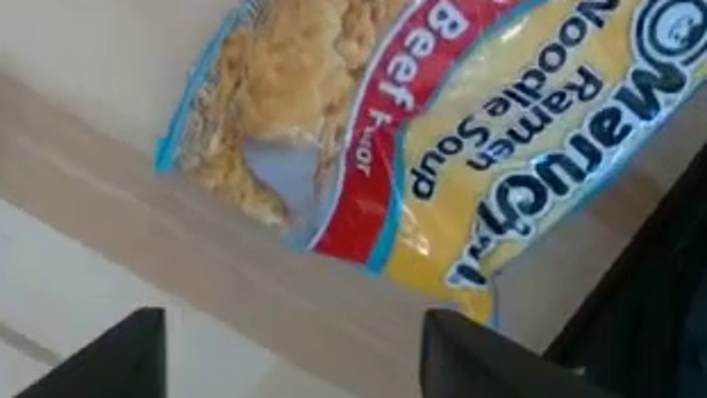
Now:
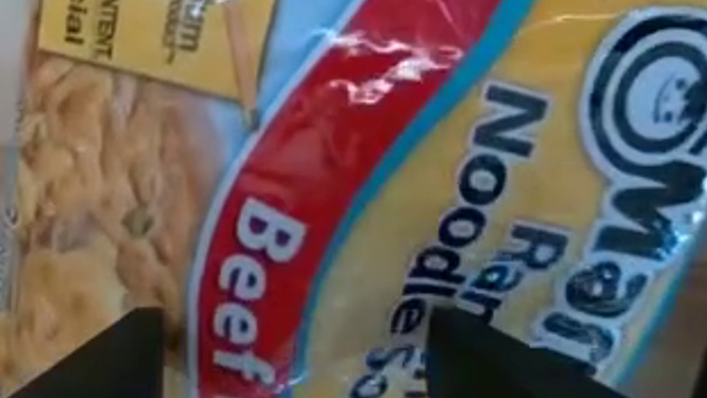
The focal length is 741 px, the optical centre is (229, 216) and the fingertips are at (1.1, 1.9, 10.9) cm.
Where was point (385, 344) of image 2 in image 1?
[477, 116]
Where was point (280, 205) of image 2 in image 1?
[459, 8]
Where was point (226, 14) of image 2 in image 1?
out of view
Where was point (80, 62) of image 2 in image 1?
out of view
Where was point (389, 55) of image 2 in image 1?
out of view
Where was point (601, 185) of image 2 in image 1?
[630, 61]
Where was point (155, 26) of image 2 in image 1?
out of view
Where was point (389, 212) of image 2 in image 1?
[516, 33]
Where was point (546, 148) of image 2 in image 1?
[610, 27]
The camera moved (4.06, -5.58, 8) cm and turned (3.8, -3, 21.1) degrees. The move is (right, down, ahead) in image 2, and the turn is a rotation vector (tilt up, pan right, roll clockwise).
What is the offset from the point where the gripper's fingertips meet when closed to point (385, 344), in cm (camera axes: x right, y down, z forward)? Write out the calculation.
In image 1: (477, 116)
Lens distortion: small
With the camera's turn undone = (477, 116) rotated by (-3.8, 3, -21.1) degrees = (473, 73)
Disparity in y = 73 − 344 = -271 px
Pixels from centre = 73 − 216 = -143 px
Depth = (focal length × move down − pixels from centre × move ahead) / disparity = (741 × (-5.58) − (-143) × 8) / (-271) = (-4134.78 − (-1144)) / (-271) = -2990.78 / (-271) = 11.0 cm
Right of the camera = (x − centre x) × depth / focal length = (385 − 229) × 11.0 / 741 = 2.3 cm
Down from the camera = (y − centre y) × depth / focal length = (344 − 216) × 11.0 / 741 = 1.9 cm
Offset = (right, down, depth) − fingertips = (2.3, 1.9, 11.0) − (1.1, 1.9, 10.9) = (1.2, 0.0, 0.1) cm
Between the fingers? yes
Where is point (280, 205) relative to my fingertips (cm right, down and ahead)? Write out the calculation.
In image 1: (459, 8)
Lens distortion: small
With the camera's turn undone = (459, 8) rotated by (-3.8, 3, -21.1) degrees = (415, -19)
Disparity in y = -19 − 205 = -224 px
Pixels from centre = -19 − 216 = -235 px
Depth = (focal length × move down − pixels from centre × move ahead) / disparity = (741 × (-5.58) − (-235) × 8) / (-224) = (-4134.78 − (-1880)) / (-224) = -2254.78 / (-224) = 10.1 cm
Right of the camera = (x − centre x) × depth / focal length = (280 − 229) × 10.1 / 741 = 0.7 cm
Down from the camera = (y − centre y) × depth / focal length = (205 − 216) × 10.1 / 741 = -0.1 cm
Offset = (right, down, depth) − fingertips = (0.7, -0.1, 10.1) − (1.1, 1.9, 10.9) = (-0.4, -2.0, -0.8) cm
Between the fingers? no
